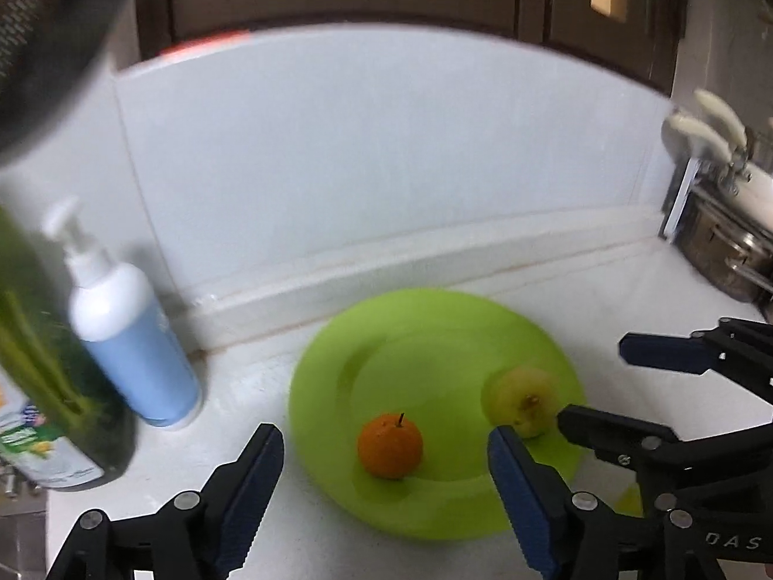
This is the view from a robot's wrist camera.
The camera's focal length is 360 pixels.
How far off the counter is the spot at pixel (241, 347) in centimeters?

Its height is 0.0 centimetres.

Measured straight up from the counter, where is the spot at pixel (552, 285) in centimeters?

It's 0.0 centimetres up.

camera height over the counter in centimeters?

It's 22.7 centimetres up.

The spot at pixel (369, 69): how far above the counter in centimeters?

It's 21.3 centimetres up.

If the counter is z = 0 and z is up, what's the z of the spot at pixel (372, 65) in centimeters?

It's 21.6 centimetres up.

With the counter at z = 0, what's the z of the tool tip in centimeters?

The drop is 10.9 centimetres.

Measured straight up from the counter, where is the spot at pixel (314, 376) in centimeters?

Its height is 1.9 centimetres.

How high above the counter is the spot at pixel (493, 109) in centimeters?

It's 18.0 centimetres up.

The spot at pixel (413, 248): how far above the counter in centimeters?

It's 4.9 centimetres up.

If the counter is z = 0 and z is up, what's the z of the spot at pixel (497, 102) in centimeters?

Its height is 18.8 centimetres.

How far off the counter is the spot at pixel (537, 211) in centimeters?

It's 6.3 centimetres up.

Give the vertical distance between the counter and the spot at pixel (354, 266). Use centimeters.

It's 4.5 centimetres up.

